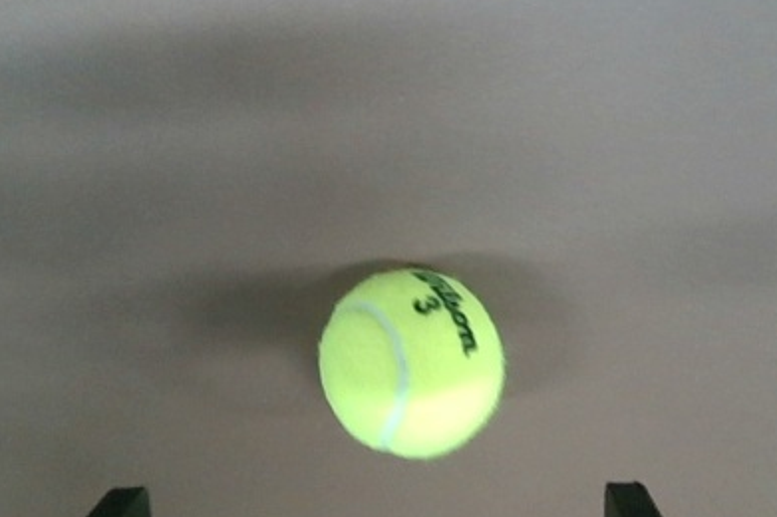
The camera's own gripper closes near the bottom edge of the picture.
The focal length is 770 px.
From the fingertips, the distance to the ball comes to nine centimetres.
